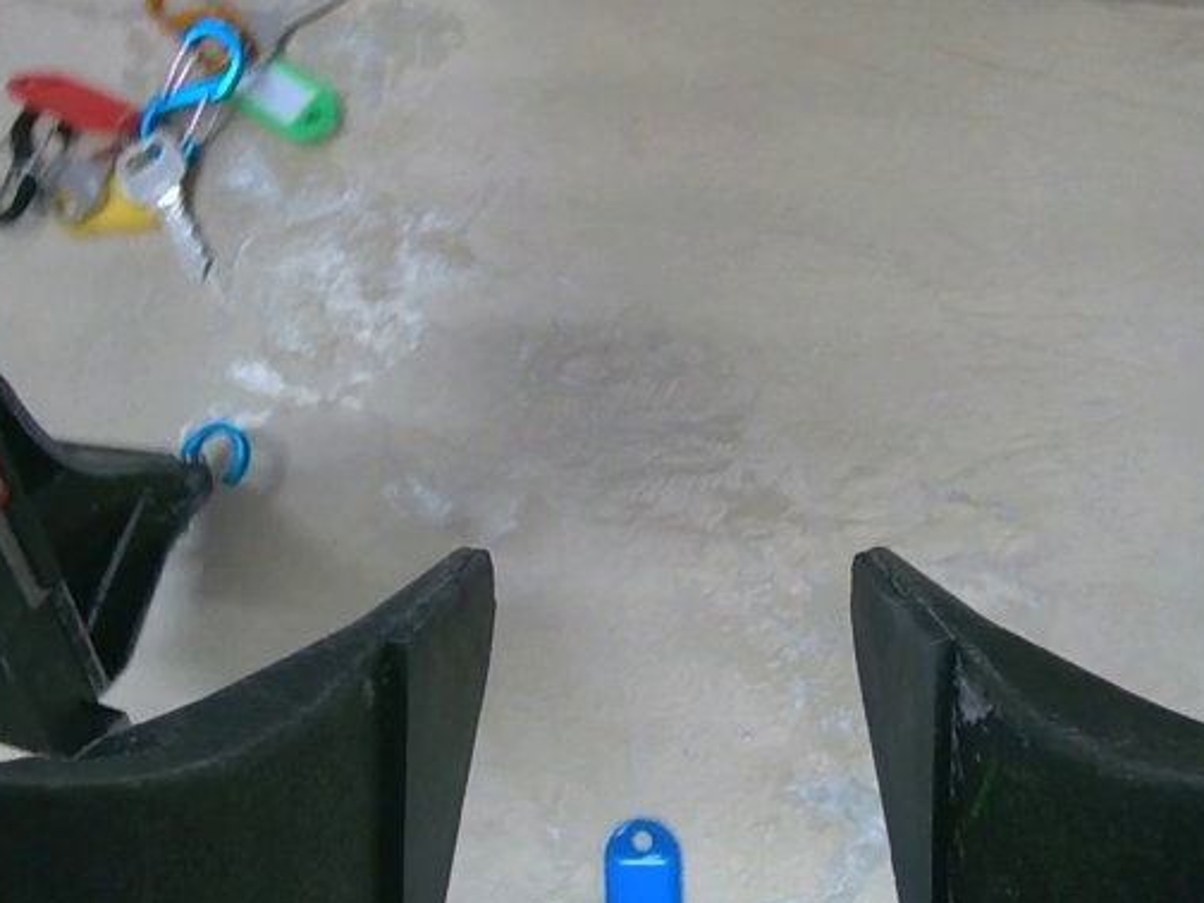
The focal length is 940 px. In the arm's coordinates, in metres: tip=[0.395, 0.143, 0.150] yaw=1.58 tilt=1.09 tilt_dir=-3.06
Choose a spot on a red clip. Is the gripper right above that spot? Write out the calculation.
Red clip: at (48, 91)
Where the gripper would land: (734, 607)
Offset right in the image: about -0.236 m
Offset up in the image: about 0.180 m
Image right, in the arm's axes = (cos(yaw), sin(yaw)) = (cos(1.58), sin(1.58)) = (-0.009, 1.000)
Image up, in the arm's axes = (-sin(yaw), cos(yaw)) = (-1.000, -0.009)
Move = offset right * image right + offset up * image up = -0.236 * (-0.009, 1.000) + 0.180 * (-1.000, -0.009) = (-0.178, -0.238) m
Target = tip + move = (0.395, 0.143) + (-0.178, -0.238) = (0.217, -0.095) m
Length of the move = sqrt((-0.178)^2 + (-0.238)^2) = 0.297 m
Lined up (within 0.02 m)? 0.297 >= 0.02, so no
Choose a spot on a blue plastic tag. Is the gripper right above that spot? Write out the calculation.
Blue plastic tag: at (643, 856)
Where the gripper would land: (734, 607)
Offset right in the image: about -0.027 m
Offset up in the image: about -0.071 m
Image right, in the arm's axes = (cos(yaw), sin(yaw)) = (cos(1.58), sin(1.58)) = (-0.009, 1.000)
Image up, in the arm's axes = (-sin(yaw), cos(yaw)) = (-1.000, -0.009)
Move = offset right * image right + offset up * image up = -0.027 * (-0.009, 1.000) + (-0.071) * (-1.000, -0.009) = (0.071, -0.026) m
Target = tip + move = (0.395, 0.143) + (0.071, -0.026) = (0.466, 0.117) m
Length of the move = sqrt(0.071^2 + (-0.026)^2) = 0.076 m
Lined up (within 0.02 m)? 0.076 >= 0.02, so no
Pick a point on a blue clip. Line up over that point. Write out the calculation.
Blue clip: at (180, 96)
Where the gripper would land: (734, 607)
Offset right in the image: about -0.186 m
Offset up in the image: about 0.175 m
Image right, in the arm's axes = (cos(yaw), sin(yaw)) = (cos(1.58), sin(1.58)) = (-0.009, 1.000)
Image up, in the arm's axes = (-sin(yaw), cos(yaw)) = (-1.000, -0.009)
Move = offset right * image right + offset up * image up = -0.186 * (-0.009, 1.000) + 0.175 * (-1.000, -0.009) = (-0.173, -0.188) m
Target = tip + move = (0.395, 0.143) + (-0.173, -0.188) = (0.222, -0.045) m
Length of the move = sqrt((-0.173)^2 + (-0.188)^2) = 0.255 m
Lined up before the move (within 0.02 m)? 0.255 >= 0.02, so no
